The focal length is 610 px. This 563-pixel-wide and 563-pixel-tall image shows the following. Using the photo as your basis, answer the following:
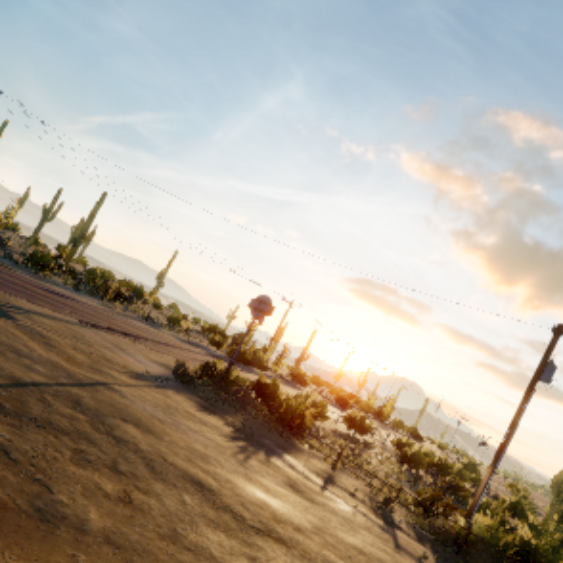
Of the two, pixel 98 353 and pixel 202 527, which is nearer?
pixel 202 527

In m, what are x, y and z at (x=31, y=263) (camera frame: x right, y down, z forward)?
(-15.70, -1.09, 36.90)

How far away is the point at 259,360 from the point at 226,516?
48.5m

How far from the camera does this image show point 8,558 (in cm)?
601

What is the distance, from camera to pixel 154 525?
8.80m

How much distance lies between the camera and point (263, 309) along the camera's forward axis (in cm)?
2809

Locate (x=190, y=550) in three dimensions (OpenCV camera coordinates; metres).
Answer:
(-1.34, 3.86, 8.67)

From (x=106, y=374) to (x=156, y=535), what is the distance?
30.4 ft

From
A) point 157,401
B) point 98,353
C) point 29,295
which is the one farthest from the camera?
point 29,295

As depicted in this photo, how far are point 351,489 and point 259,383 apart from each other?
10.9 metres

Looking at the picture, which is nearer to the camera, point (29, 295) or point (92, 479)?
point (92, 479)

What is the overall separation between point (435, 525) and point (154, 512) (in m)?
13.7

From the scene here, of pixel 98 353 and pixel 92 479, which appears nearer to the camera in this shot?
pixel 92 479

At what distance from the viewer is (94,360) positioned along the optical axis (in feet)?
59.7

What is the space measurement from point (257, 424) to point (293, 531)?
39.2ft

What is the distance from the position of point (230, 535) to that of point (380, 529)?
8193mm

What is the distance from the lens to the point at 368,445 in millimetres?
40594

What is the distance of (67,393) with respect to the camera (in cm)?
1293

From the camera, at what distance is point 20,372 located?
12.5 meters

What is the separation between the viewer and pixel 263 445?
2006 centimetres

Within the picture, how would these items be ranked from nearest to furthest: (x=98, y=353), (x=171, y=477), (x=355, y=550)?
(x=171, y=477) → (x=355, y=550) → (x=98, y=353)

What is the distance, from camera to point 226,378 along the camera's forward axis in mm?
26273

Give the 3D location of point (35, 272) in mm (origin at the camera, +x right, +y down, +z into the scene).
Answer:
(-14944, -476, 35681)
